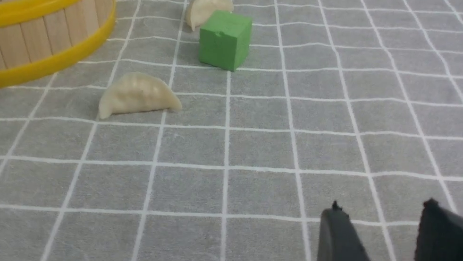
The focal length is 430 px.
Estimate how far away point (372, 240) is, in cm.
24.8
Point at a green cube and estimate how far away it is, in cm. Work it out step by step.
Location: (225, 32)
Edge pixels: (220, 68), (228, 11)
Span in pixels = √((228 - 220)² + (68 - 11)²) = 58 px
Actual span ≈ 4.9 cm
Distance from the camera = focal length · actual span / span in pixels = 430 · 4.9 / 58 = 36.3 cm
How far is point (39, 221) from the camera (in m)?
0.250
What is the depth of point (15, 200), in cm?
26.1
